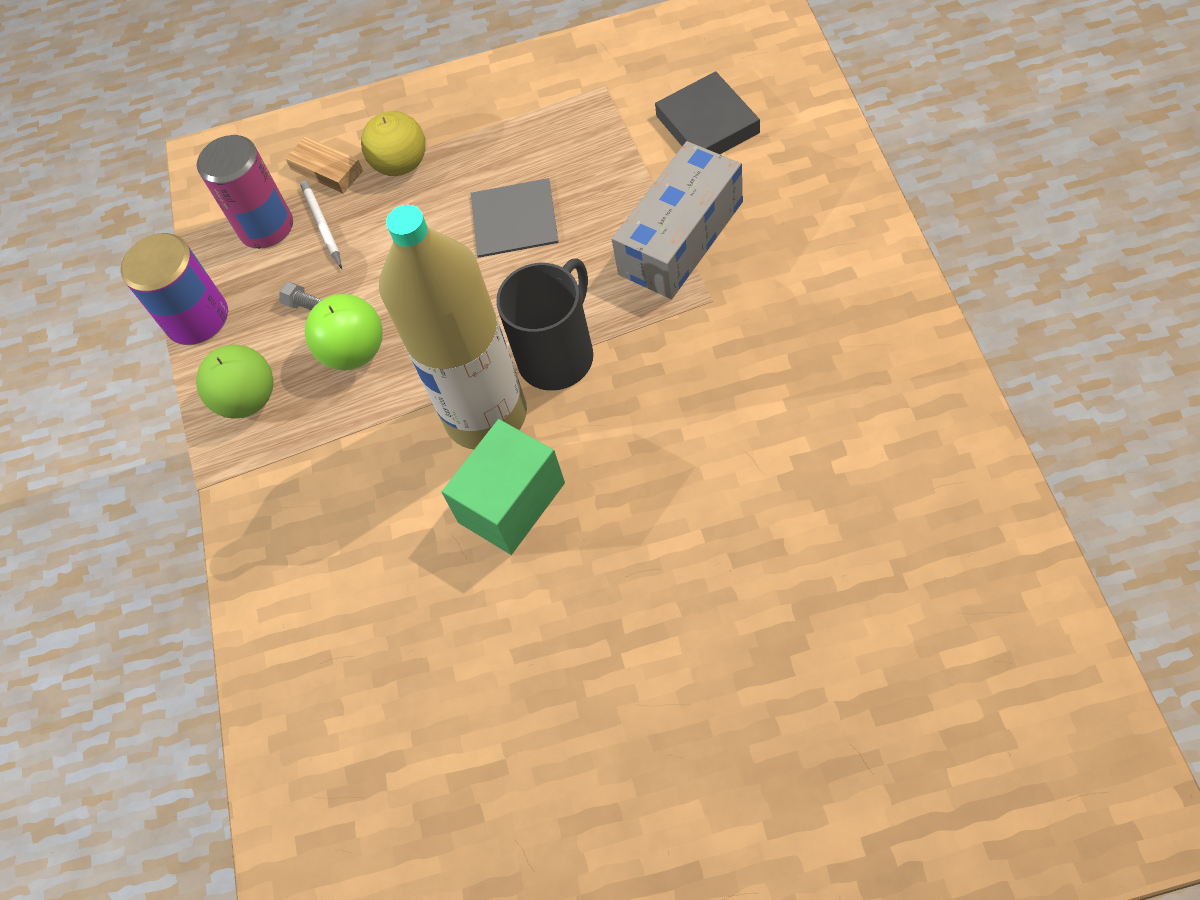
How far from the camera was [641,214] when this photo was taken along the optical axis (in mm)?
1244

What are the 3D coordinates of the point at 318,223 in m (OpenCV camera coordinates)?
(-0.321, -0.259, 1.365)

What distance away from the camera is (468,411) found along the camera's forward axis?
1.140 metres

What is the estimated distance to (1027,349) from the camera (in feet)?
6.977

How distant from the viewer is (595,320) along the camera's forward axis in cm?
126.6

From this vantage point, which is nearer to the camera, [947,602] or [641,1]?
[947,602]

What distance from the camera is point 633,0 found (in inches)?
104.85

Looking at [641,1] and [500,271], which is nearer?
[500,271]

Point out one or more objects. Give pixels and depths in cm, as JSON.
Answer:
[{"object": "box", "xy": [678, 219], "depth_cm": 123.5}, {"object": "bottle", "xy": [449, 328], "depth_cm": 102.2}]

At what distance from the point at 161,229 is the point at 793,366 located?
1.759 m

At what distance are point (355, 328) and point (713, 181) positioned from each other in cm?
40.2

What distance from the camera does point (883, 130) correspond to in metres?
2.401

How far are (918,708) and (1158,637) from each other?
1018mm

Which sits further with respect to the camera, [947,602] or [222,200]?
[222,200]

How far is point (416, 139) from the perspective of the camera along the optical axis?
1354mm

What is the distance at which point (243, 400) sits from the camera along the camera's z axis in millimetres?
1215

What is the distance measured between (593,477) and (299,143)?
57.2 cm

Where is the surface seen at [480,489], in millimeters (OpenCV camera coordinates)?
(-111, 37, 1108)
